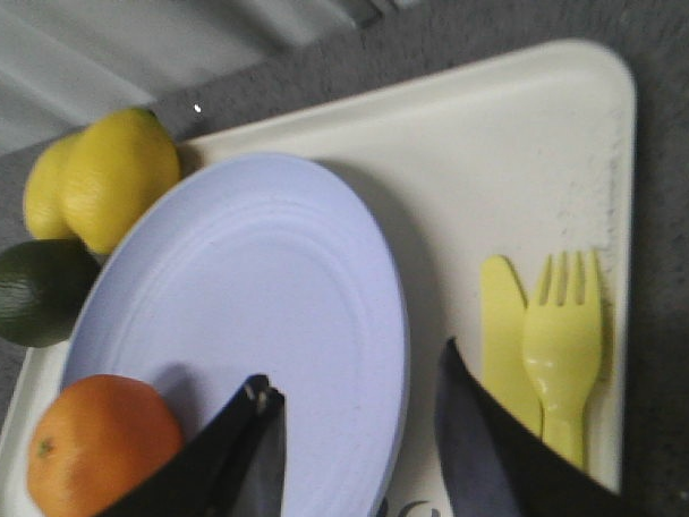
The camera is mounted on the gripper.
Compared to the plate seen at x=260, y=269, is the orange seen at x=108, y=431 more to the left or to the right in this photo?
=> left
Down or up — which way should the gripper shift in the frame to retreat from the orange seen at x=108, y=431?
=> up
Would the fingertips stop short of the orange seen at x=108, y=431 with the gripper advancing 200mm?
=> no
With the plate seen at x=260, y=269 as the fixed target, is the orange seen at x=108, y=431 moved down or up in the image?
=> up
